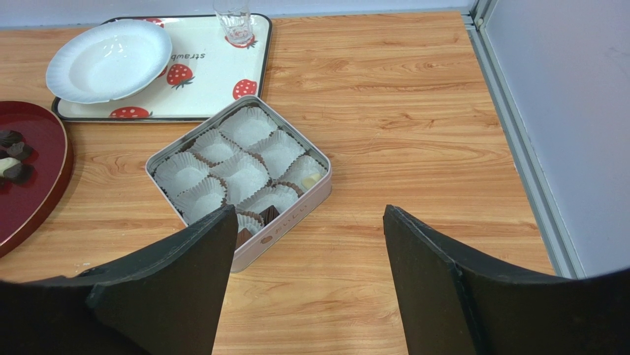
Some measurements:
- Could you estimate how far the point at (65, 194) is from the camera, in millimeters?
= 460
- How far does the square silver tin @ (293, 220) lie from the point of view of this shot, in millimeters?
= 398
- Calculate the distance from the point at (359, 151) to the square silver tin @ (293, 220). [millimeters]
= 150
